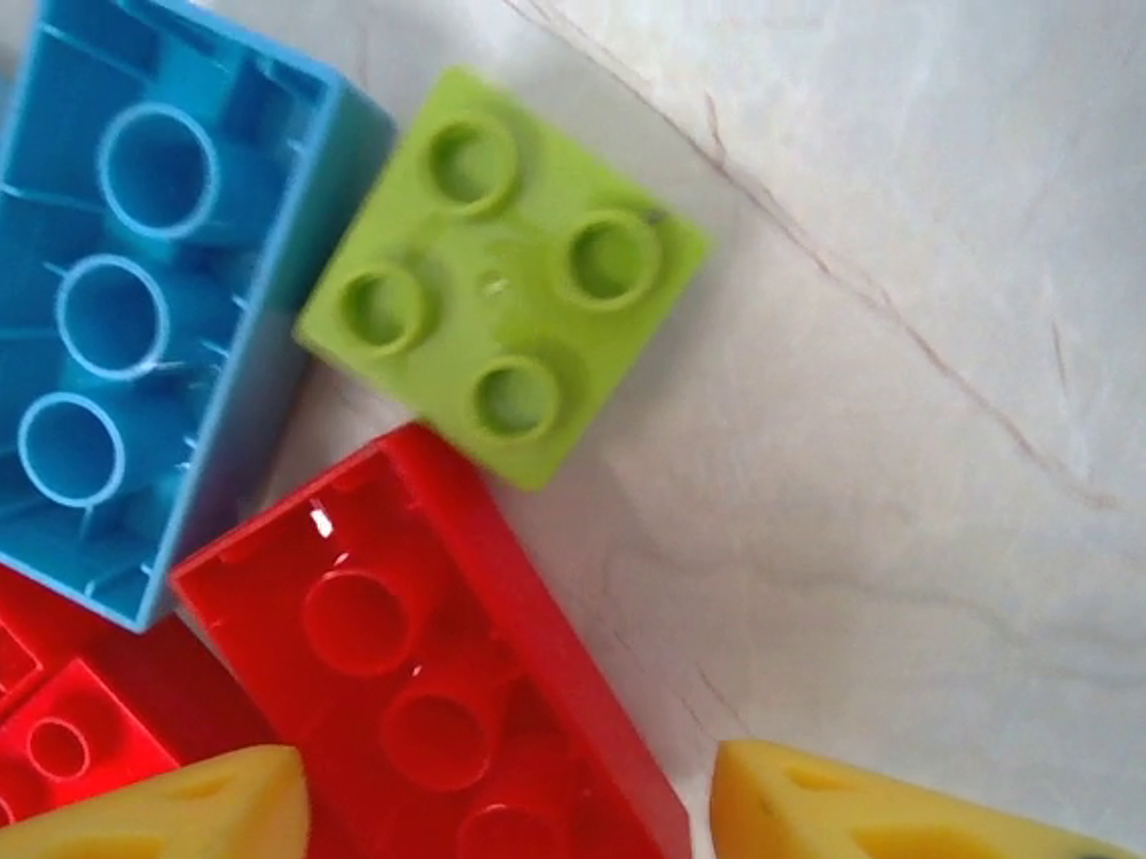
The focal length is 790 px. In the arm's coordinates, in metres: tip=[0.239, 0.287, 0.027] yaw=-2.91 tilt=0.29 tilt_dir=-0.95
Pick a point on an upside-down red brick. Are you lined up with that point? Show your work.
Upside-down red brick: at (443, 703)
Going straight down, the gripper lands at: (505, 783)
Error right in the image ≈ -0.006 m
Error up in the image ≈ 0.012 m
Image right, in the arm's axes = (cos(yaw), sin(yaw)) = (cos(-2.91), sin(-2.91)) = (-0.973, -0.230)
Image up, in the arm's axes = (-sin(yaw), cos(yaw)) = (0.230, -0.973)
Move = error right × image right + error up × image up = -0.006 × (-0.973, -0.230) + 0.012 × (0.230, -0.973) = (0.009, -0.010) m
New position = tip + move = (0.239, 0.287) + (0.009, -0.010) = (0.248, 0.277) m
Distance to move = √(0.009² + (-0.010)²) = 0.013 m
Lined up (within 0.02 m)? 0.013 < 0.02, so yes
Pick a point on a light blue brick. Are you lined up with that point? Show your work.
Light blue brick: at (133, 332)
Going straight down, the gripper lands at: (505, 783)
Error right in the image ≈ -0.041 m
Error up in the image ≈ 0.053 m
Image right, in the arm's axes = (cos(yaw), sin(yaw)) = (cos(-2.91), sin(-2.91)) = (-0.973, -0.230)
Image up, in the arm's axes = (-sin(yaw), cos(yaw)) = (0.230, -0.973)
Move = error right × image right + error up × image up = -0.041 × (-0.973, -0.230) + 0.053 × (0.230, -0.973) = (0.052, -0.042) m
New position = tip + move = (0.239, 0.287) + (0.052, -0.042) = (0.291, 0.245) m
Distance to move = √(0.052² + (-0.042)²) = 0.067 m
Lined up (within 0.02 m)? 0.067 ≥ 0.02, so no
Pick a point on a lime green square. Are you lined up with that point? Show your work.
Lime green square: at (503, 272)
Going straight down, the gripper lands at: (505, 783)
Error right in the image ≈ 0.000 m
Error up in the image ≈ 0.058 m
Image right, in the arm's axes = (cos(yaw), sin(yaw)) = (cos(-2.91), sin(-2.91)) = (-0.973, -0.230)
Image up, in the arm's axes = (-sin(yaw), cos(yaw)) = (0.230, -0.973)
Move = error right × image right + error up × image up = 0.000 × (-0.973, -0.230) + 0.058 × (0.230, -0.973) = (0.013, -0.056) m
New position = tip + move = (0.239, 0.287) + (0.013, -0.056) = (0.252, 0.231) m
Distance to move = √(0.013² + (-0.056)²) = 0.057 m
Lined up (within 0.02 m)? 0.057 ≥ 0.02, so no
